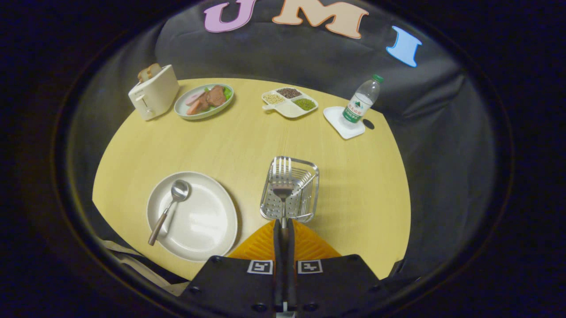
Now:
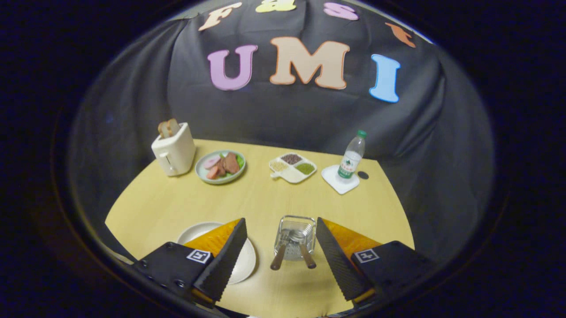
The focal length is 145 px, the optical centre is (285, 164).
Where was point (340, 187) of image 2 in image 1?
[344, 131]
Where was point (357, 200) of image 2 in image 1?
[361, 149]
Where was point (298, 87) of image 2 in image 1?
[305, 29]
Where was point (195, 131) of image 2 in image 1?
[182, 73]
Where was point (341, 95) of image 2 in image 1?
[354, 44]
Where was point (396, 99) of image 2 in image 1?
[414, 64]
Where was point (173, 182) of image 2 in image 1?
[150, 126]
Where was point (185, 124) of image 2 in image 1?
[169, 66]
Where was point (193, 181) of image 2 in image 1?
[171, 120]
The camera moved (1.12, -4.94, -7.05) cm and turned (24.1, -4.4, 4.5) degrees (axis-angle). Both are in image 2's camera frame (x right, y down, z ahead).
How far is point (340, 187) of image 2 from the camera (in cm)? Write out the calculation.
Match in image 1: (344, 131)
Lens distortion: too large to triangulate
Depth ≈ 46.1 cm
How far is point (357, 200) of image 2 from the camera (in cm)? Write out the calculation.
Match in image 1: (361, 149)
Lens distortion: too large to triangulate
Depth ≈ 41.8 cm
